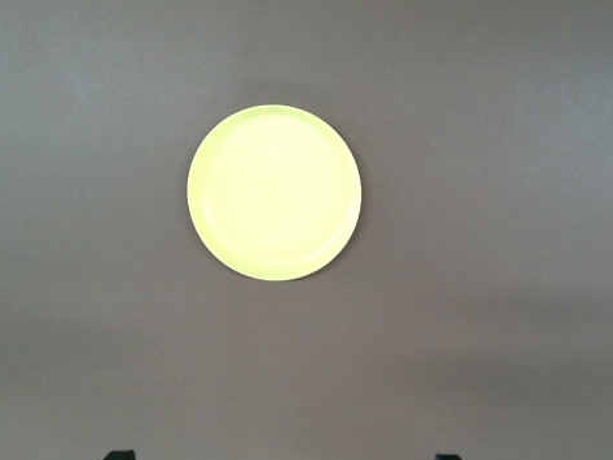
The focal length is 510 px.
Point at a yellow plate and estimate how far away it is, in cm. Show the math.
Position in the image: (273, 180)
Opposite edges: (274, 106), (274, 279)
Apparent size = 279 - 106 = 173 px
Actual size ~ 18.5 cm
Depth = focal length * actual size / apparent size = 510 * 18.5 / 173 = 54.5 cm
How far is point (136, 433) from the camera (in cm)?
61.3
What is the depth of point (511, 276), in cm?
56.5
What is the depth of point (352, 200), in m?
0.547
